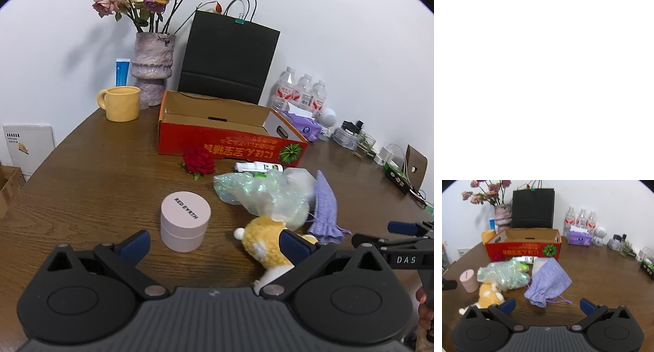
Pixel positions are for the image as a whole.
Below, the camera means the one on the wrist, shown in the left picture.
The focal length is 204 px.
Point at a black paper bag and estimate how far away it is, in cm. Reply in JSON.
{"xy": [228, 60], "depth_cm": 50.9}
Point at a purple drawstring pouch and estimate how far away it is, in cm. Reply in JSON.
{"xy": [324, 208], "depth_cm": 29.3}
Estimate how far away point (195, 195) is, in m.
0.24
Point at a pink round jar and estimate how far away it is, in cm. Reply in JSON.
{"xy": [186, 221], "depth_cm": 20.7}
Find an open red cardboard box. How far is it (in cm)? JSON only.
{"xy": [231, 141], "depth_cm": 39.2}
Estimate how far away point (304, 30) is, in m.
0.53
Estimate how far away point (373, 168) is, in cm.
67.3
